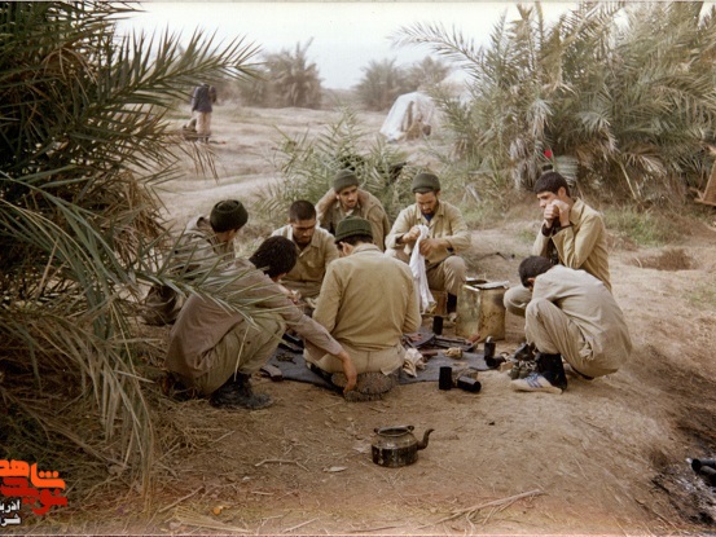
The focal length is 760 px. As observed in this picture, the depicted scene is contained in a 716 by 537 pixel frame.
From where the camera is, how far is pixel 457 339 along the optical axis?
7.06m

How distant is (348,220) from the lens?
5801 millimetres

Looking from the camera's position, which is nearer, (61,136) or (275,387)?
(61,136)

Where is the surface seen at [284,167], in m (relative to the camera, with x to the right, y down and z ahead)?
(-0.95, -1.30, 9.83)

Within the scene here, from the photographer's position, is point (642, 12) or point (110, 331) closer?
point (110, 331)

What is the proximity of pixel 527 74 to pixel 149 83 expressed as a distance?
30.8ft

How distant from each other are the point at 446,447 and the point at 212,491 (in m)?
1.49

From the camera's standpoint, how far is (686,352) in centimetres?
754

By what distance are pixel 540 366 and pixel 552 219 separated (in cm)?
147

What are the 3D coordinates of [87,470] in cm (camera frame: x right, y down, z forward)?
(-137, 103, 387)

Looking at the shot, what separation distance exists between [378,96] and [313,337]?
60.1 ft

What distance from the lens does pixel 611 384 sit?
6.14 metres

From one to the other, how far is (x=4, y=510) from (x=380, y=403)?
271cm

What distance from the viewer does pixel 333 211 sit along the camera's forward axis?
27.0ft

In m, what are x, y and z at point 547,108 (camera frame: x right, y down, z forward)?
(2.83, -2.40, 11.41)

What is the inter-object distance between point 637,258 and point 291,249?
7.16 metres

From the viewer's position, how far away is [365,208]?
8.06 meters

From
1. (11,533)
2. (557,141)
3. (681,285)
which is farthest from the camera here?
(557,141)

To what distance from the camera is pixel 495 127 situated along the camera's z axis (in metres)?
12.2

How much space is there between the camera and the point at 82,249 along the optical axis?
11.2 ft

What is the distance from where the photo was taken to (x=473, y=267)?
9581 mm

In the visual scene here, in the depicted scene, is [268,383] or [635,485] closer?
[635,485]

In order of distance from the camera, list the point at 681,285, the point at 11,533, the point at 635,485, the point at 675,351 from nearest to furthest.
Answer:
the point at 11,533
the point at 635,485
the point at 675,351
the point at 681,285
